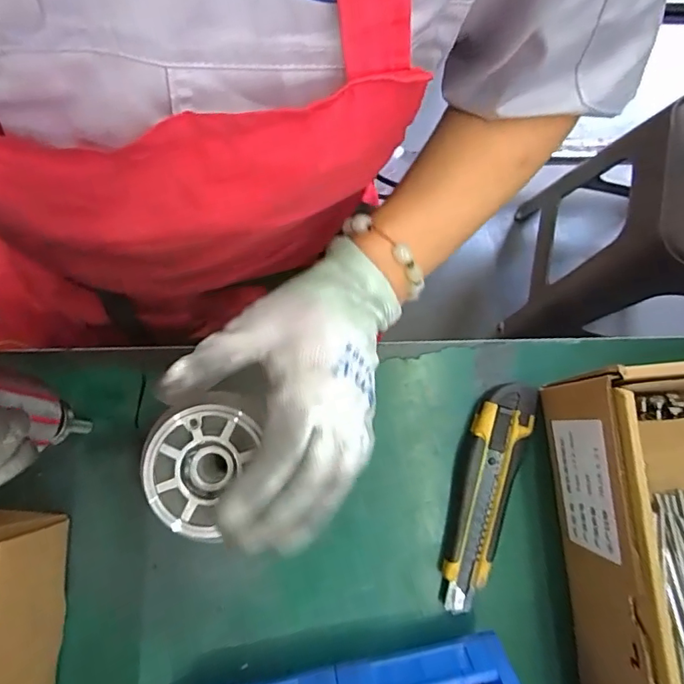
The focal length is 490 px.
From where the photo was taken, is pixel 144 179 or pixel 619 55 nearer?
pixel 144 179

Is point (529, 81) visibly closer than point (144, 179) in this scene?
No

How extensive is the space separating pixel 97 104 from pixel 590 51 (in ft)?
0.787

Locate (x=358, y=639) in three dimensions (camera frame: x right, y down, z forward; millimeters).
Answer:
(11, 205, 339)

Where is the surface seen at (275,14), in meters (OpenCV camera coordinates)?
(-0.022, -0.110, 0.164)

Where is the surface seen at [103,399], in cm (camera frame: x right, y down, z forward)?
(-17.8, 4.2, 35.8)

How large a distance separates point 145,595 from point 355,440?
8.06 inches

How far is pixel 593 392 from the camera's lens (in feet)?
0.992

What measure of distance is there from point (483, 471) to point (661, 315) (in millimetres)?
992

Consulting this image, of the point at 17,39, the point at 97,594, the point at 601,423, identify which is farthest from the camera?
the point at 97,594

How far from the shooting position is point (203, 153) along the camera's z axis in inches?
7.63

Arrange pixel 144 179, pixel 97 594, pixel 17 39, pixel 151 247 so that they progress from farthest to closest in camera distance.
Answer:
pixel 97 594
pixel 151 247
pixel 144 179
pixel 17 39

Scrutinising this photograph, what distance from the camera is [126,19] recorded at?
16.3 centimetres

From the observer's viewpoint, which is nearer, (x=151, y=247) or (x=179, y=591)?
(x=151, y=247)

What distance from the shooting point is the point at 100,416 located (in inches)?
13.94

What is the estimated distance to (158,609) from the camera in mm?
333

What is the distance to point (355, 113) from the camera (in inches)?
7.56

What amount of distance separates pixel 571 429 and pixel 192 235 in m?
0.264

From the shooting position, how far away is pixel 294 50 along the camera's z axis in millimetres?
174

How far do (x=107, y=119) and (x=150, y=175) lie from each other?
25mm

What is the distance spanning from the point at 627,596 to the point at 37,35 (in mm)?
381

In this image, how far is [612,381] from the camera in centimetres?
29.2

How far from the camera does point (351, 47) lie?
170mm
